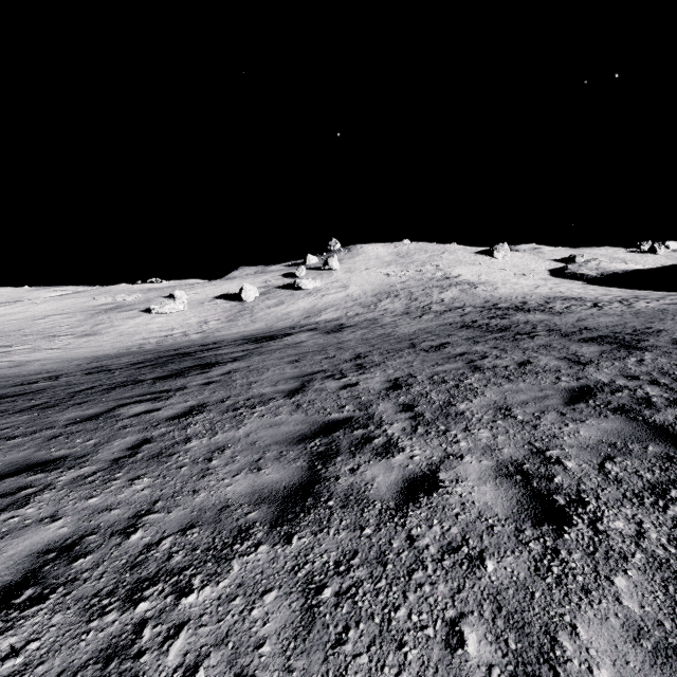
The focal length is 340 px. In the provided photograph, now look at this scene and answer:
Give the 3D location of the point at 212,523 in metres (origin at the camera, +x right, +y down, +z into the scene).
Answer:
(-1.12, 1.63, 2.99)

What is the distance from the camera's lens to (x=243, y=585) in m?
2.28

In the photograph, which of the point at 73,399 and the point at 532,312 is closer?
the point at 73,399

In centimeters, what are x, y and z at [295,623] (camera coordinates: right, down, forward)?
(-25, 166, 197)

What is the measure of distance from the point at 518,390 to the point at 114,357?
72.4 feet

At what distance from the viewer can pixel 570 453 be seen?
362 cm

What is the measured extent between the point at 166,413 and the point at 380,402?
4141 mm

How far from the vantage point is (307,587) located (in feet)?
7.27

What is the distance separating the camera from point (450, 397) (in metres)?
5.88

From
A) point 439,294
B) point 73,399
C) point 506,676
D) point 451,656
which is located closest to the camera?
point 506,676

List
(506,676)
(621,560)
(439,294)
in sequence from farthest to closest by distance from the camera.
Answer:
(439,294), (621,560), (506,676)

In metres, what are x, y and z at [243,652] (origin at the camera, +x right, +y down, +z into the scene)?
(-0.51, 1.70, 1.84)

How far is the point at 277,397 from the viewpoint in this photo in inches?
274

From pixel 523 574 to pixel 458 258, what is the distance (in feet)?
224

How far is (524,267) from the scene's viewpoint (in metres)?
60.9

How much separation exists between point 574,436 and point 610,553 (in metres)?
2.00

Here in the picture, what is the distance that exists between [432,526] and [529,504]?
888 millimetres

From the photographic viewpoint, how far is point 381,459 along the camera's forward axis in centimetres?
386

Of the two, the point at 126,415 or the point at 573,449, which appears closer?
the point at 573,449

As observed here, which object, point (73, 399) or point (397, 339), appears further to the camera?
point (397, 339)

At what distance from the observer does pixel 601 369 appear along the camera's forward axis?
6.68 meters

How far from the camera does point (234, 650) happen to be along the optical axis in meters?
1.85

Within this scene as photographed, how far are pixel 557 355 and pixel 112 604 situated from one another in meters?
9.17
